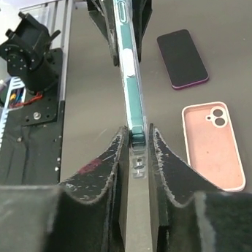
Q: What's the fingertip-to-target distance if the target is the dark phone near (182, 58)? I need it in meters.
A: 0.427 meters
